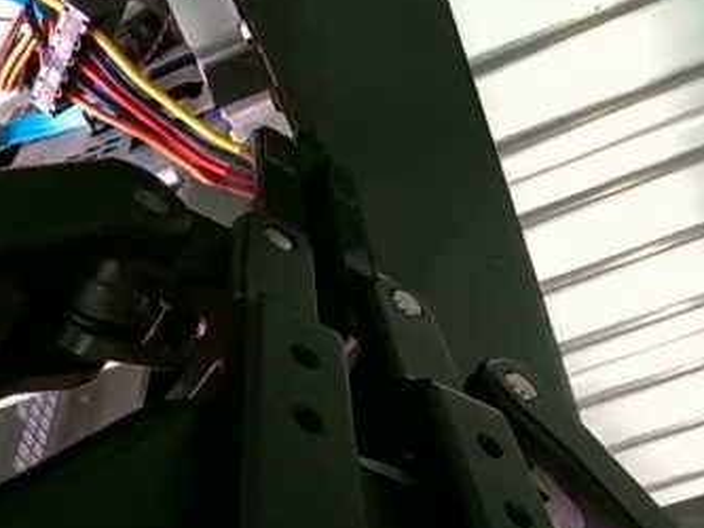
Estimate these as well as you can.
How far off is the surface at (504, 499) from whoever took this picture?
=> about 0.090 m
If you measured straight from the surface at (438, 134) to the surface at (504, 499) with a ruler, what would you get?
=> about 0.098 m
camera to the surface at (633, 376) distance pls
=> about 0.456 m
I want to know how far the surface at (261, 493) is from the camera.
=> about 0.072 m
